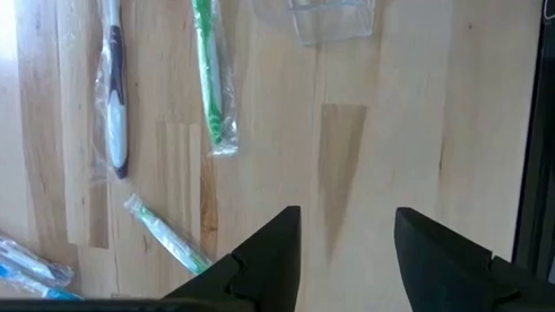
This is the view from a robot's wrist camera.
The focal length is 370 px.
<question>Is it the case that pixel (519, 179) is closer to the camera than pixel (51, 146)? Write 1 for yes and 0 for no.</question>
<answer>1</answer>
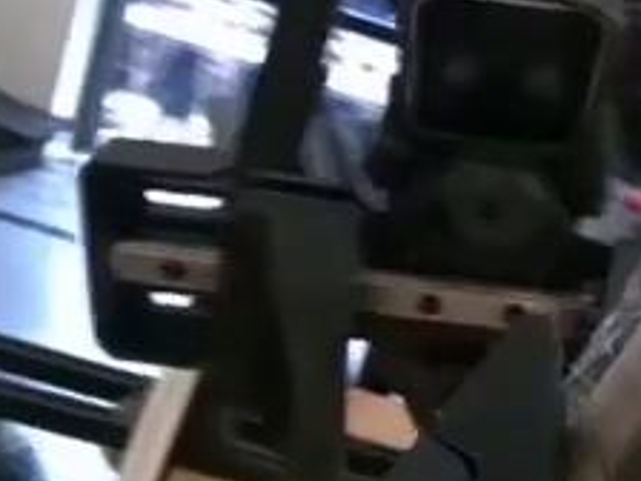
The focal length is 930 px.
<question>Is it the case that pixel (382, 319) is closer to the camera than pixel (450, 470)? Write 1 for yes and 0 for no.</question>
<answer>0</answer>
